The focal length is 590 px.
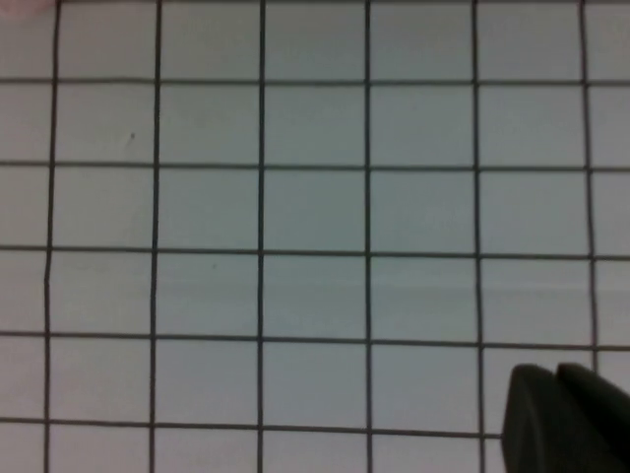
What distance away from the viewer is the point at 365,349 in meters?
0.32

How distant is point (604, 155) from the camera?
32.2 cm

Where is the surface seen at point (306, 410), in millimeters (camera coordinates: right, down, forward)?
(0, 89, 319)

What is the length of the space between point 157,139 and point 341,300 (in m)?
0.13

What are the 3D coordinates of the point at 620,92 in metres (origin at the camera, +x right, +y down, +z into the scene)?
(0.170, -0.082, 0.325)

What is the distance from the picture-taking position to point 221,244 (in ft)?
1.06

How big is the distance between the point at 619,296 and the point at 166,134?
259mm

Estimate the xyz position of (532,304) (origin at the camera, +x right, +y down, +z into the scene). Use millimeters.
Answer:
(119, 32, 318)

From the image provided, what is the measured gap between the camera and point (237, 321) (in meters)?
0.32

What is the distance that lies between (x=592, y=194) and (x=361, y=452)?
0.18 meters

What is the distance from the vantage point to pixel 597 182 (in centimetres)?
32.2

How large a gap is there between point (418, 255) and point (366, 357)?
61 mm

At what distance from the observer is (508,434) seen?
4.47 inches

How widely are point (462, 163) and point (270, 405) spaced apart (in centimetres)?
16.7

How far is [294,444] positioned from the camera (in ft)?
1.05

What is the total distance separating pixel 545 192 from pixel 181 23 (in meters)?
0.22

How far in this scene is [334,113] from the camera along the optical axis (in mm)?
327

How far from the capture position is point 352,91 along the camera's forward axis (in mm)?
328
